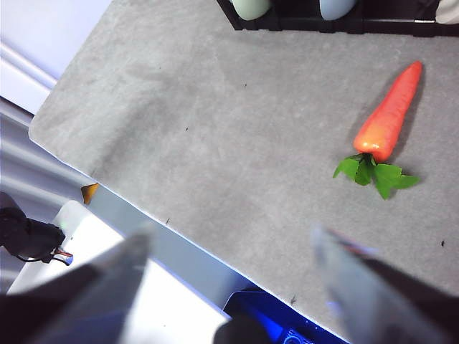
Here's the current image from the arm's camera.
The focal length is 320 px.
Operator: how far ahead along the gripper direction is the carrot at [376, 137]
(in cm)
Robot: 22.8
Operator: How far do the fingertips need to slide left or right to match up with the carrot at [376, 137]? (in cm) Count right as positive.
Robot: 15.5
